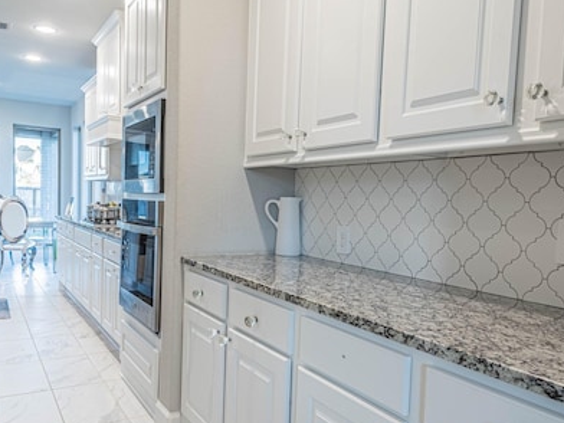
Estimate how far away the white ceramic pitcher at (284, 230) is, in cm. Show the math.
Edge pixels: (283, 196), (282, 256)
True size ≈ 28.9 cm
Size in the image = √((283 - 282)² + (256 - 196)²) = 60 px
Focal length ≈ 470 px
Distance = focal length · true size / size in the image = 470 · 28.9 / 60 = 226.4 cm
